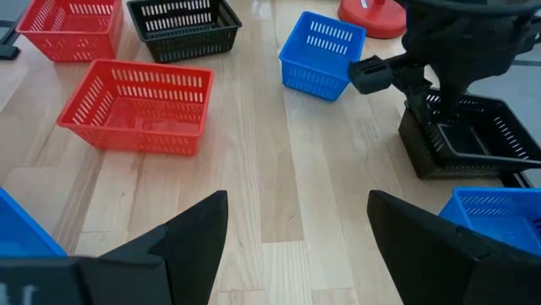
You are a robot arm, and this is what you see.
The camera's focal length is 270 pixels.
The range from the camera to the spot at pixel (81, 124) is 285 mm.
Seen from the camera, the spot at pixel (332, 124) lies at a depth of 405 mm.
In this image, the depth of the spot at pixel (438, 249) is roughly 67 mm.
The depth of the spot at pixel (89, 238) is 275 mm.
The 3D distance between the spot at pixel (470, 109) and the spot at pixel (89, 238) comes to 512 mm.
